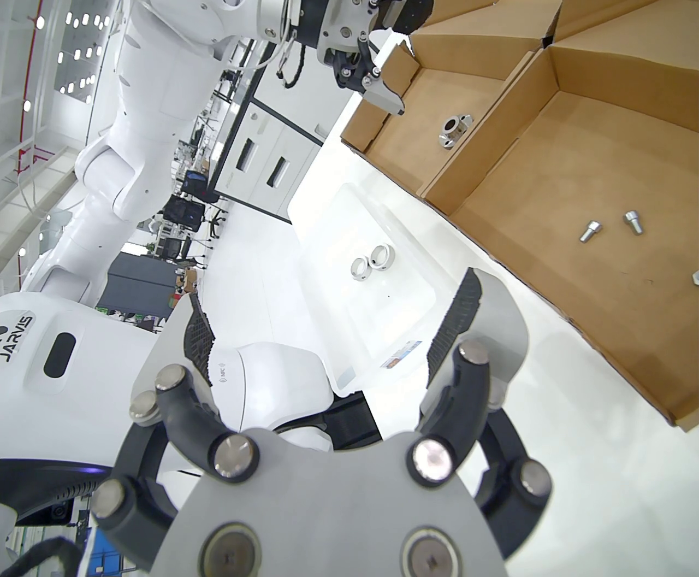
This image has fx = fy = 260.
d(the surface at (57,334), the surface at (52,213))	720.4 cm
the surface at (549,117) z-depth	29.9 cm
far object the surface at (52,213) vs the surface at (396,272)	The surface at (52,213)
